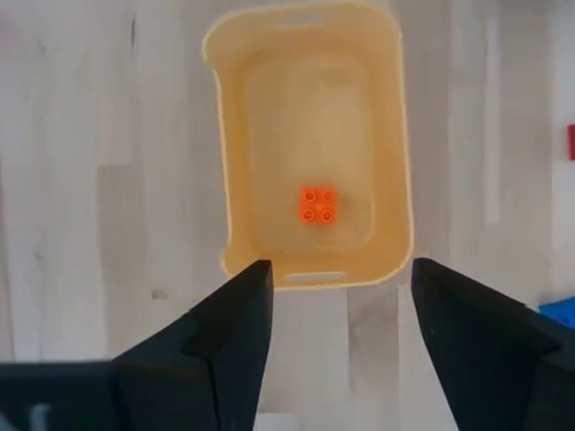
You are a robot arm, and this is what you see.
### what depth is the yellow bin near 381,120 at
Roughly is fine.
33 centimetres

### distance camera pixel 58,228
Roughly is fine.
39 centimetres

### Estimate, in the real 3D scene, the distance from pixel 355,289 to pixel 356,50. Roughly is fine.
22 centimetres

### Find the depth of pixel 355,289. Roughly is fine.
37 centimetres

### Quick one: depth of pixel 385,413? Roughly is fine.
37 centimetres

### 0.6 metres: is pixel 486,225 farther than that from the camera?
no

